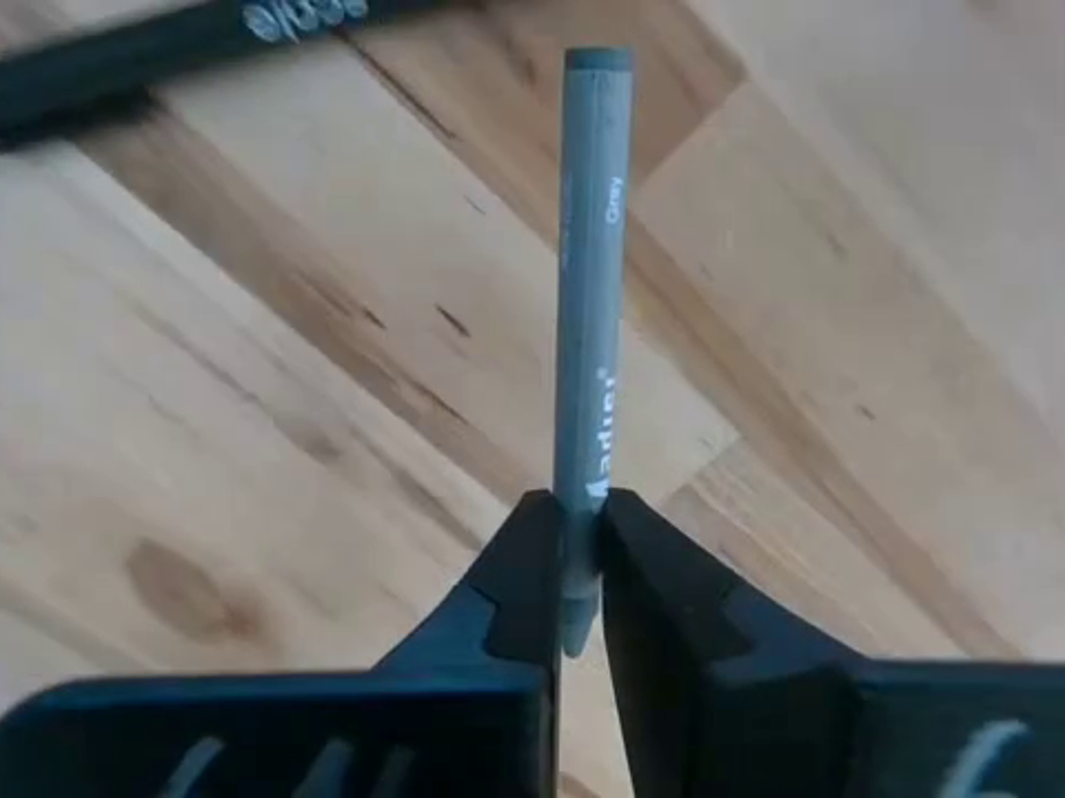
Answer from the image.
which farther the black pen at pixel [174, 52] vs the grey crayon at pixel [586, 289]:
The black pen
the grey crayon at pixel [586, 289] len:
8cm
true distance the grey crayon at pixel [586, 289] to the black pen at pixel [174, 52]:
8cm
